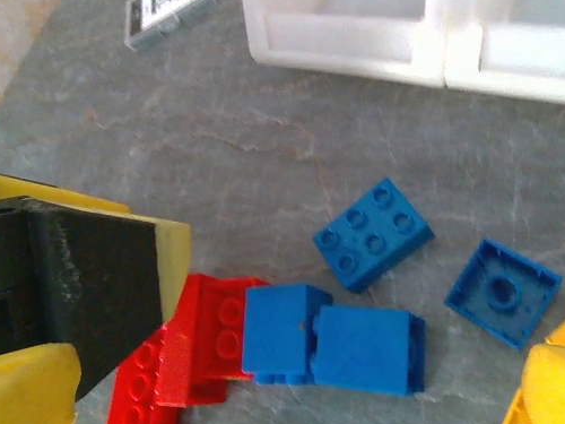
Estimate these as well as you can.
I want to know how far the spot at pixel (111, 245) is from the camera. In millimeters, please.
Close to 135 millimeters.

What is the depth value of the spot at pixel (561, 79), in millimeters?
I'd say 169 millimeters.

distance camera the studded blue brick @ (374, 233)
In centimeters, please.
It's about 20.0 centimeters away.

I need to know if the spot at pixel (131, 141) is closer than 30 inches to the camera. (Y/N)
Y.

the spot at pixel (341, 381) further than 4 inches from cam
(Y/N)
Y.

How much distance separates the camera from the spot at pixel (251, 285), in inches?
Estimated at 8.9 inches.

